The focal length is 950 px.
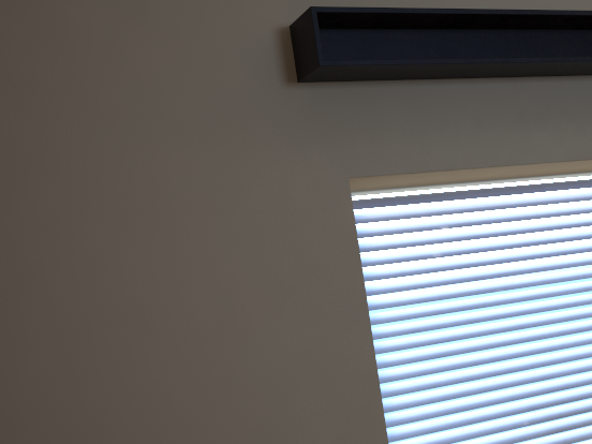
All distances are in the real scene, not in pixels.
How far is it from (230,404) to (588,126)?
76.9 inches

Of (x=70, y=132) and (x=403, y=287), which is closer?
(x=70, y=132)

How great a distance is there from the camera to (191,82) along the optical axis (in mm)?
3370

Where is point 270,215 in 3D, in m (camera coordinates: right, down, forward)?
(-0.09, -0.02, 3.40)

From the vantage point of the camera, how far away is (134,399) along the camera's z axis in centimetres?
313

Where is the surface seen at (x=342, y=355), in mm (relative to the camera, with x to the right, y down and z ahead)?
(169, 483, 3419)

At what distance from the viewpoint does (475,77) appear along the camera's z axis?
3.81 meters

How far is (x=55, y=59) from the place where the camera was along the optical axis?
3.21m

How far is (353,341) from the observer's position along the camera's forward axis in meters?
3.44

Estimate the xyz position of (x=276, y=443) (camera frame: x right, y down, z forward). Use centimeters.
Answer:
(-7, 77, 328)

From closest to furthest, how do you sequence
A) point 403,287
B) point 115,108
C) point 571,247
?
point 115,108, point 403,287, point 571,247

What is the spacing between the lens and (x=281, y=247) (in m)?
3.40

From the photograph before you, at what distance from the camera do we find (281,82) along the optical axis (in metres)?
3.50

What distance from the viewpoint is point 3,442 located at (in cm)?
296

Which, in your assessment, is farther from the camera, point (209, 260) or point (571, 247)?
point (571, 247)

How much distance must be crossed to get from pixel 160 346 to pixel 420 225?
1.35m

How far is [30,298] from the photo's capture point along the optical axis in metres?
3.06

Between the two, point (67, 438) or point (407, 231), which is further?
point (407, 231)

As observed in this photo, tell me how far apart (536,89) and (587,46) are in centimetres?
33

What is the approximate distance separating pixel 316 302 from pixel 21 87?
1221 millimetres

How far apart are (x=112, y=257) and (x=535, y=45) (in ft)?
6.43

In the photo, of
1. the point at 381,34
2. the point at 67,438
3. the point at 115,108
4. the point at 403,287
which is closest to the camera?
the point at 67,438

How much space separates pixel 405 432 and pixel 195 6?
1.86 meters
